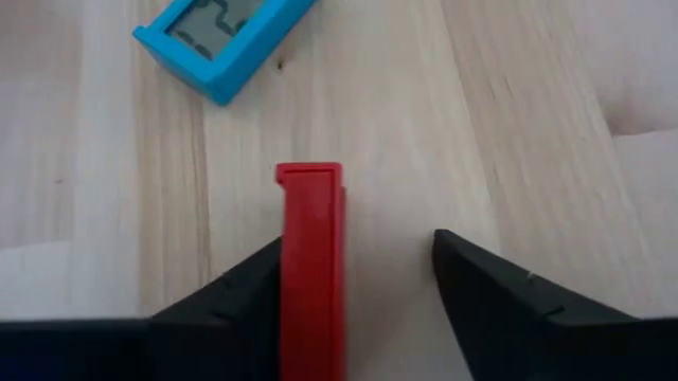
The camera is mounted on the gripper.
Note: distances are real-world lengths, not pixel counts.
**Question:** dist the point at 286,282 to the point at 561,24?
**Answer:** about 0.131 m

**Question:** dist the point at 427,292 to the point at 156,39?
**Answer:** about 0.120 m

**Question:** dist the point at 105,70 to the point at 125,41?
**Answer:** about 0.013 m

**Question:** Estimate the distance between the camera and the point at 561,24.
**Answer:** about 0.123 m

